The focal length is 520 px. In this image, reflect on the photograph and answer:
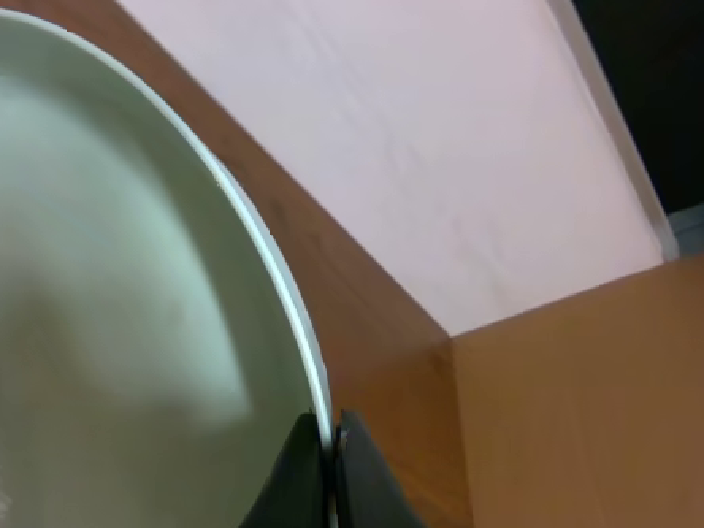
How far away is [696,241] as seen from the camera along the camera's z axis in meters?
0.902

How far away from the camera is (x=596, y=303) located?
941 millimetres

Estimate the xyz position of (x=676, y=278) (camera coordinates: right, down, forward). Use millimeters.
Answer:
(537, 24, 889)

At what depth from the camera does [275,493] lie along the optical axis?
0.064 metres

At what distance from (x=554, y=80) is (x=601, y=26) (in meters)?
0.085

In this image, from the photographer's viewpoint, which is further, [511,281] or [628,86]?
[511,281]

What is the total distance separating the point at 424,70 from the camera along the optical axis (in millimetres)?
684

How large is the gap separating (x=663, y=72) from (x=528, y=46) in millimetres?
213

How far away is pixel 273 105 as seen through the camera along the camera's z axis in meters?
0.706

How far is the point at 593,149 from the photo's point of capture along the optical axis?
2.557 feet

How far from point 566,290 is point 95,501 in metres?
0.966

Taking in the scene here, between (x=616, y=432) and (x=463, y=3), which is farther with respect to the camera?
(x=616, y=432)

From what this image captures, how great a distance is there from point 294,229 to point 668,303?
625mm

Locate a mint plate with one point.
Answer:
(51, 298)

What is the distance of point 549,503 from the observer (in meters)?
0.782

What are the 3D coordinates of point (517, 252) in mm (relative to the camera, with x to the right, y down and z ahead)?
(284, -19, 909)

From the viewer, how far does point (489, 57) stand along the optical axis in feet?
2.229
